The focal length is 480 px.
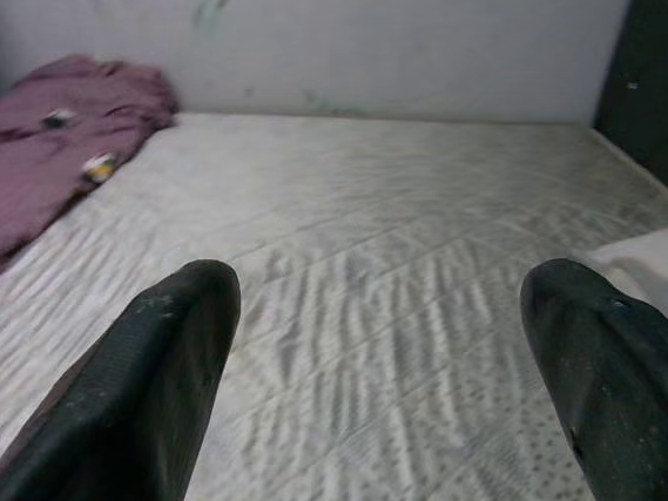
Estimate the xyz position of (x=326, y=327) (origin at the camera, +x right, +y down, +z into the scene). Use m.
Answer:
(-0.010, 0.108, 0.656)

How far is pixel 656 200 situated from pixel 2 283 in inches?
48.59

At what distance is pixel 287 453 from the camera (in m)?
0.496

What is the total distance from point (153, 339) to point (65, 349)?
0.660 metres

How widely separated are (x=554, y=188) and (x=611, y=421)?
3.511ft

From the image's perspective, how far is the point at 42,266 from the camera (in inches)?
30.85

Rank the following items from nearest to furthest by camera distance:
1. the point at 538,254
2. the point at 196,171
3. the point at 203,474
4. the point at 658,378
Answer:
the point at 658,378 → the point at 203,474 → the point at 538,254 → the point at 196,171

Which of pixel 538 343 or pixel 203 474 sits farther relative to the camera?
pixel 203 474

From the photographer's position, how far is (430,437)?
0.510 metres

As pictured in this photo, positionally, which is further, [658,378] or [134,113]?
[134,113]

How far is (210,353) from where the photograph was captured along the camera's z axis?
0.289ft

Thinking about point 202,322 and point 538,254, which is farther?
point 538,254

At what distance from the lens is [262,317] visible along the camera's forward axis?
676 millimetres

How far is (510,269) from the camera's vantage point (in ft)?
2.544

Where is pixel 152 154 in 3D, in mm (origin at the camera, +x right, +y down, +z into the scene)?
(-439, -232, 1165)

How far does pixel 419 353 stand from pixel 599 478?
55.6 centimetres

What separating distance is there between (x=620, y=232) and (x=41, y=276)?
101.3cm

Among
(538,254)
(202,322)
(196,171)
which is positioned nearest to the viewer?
(202,322)

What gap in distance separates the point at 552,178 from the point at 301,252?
2.084 ft

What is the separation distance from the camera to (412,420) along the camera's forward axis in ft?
1.731

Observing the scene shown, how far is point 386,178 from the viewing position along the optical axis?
105.4 centimetres

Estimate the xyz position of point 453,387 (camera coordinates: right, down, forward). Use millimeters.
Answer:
(145, 167, 568)

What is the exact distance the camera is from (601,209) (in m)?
0.950
